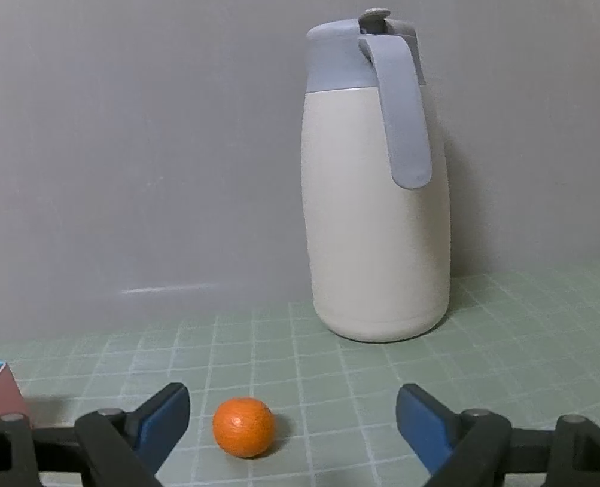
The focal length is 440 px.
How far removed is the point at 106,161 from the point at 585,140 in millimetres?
569

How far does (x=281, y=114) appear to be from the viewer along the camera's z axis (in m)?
0.443

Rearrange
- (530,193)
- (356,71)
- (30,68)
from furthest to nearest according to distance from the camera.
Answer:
(530,193) > (30,68) > (356,71)

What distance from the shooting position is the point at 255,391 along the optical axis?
31.6cm

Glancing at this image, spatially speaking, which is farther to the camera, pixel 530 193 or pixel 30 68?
pixel 530 193

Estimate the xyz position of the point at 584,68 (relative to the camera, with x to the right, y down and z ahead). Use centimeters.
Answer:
(35.4, -23.0, 44.1)

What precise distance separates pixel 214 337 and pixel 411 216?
0.708 feet

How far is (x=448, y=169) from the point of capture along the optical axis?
0.462m

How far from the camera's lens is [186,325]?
1.462ft

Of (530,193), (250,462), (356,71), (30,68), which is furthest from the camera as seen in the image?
(530,193)

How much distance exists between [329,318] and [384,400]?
10.9 cm

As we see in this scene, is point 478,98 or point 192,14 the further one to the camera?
point 478,98

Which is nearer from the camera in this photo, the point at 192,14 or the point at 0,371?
the point at 0,371

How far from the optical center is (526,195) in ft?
1.555

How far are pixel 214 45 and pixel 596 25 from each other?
475mm

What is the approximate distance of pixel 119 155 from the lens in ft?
1.446

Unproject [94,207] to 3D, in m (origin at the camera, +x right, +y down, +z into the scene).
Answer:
(-0.227, -0.044, 0.452)

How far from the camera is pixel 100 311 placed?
47.9cm

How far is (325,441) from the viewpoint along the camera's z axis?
0.253 meters

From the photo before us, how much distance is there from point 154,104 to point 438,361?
1.212ft

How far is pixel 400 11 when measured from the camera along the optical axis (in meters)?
0.421

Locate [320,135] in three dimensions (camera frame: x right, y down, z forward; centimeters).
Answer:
(1.6, -8.5, 34.0)

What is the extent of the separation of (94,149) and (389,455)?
0.413 m
